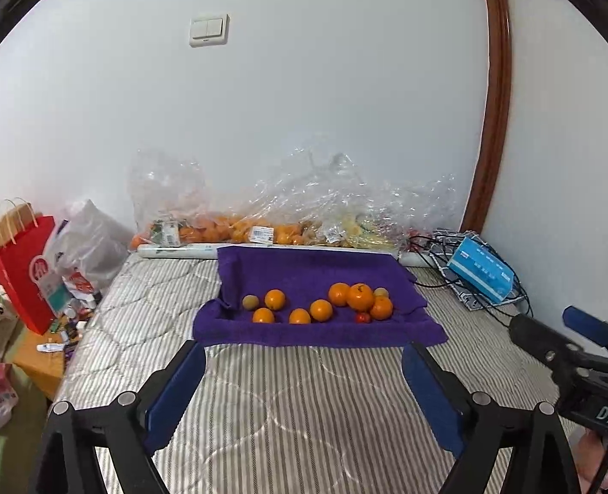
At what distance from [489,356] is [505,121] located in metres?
0.666

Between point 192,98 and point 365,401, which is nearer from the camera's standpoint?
point 365,401

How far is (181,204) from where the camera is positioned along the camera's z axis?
1.655 feet

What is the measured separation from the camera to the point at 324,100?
1.822 feet

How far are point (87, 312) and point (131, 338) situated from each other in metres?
0.385

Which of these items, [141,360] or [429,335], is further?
[429,335]

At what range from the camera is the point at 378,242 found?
0.559 meters

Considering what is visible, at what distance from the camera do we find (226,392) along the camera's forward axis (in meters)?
0.281

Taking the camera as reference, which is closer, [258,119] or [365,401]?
[365,401]

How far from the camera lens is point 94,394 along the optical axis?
0.747 feet

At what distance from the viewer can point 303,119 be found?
0.571m

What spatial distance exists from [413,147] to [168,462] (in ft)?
2.648

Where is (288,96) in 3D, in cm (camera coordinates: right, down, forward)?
(-3.6, -35.2, 54.1)

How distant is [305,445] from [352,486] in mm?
73

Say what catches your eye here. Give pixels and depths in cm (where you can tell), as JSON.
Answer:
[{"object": "yellowish fruit", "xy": [249, 303], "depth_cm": 40.2}, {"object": "red paper bag", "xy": [26, 270]}, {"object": "purple towel", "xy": [308, 270], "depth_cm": 51.8}, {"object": "small red fruit", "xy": [363, 317], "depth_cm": 39.2}, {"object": "blue box", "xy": [479, 270], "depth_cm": 47.0}]

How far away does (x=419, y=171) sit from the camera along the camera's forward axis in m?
0.668

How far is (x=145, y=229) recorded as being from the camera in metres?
0.494

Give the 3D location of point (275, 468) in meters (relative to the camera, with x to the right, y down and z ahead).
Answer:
(-0.030, 0.230, 0.201)
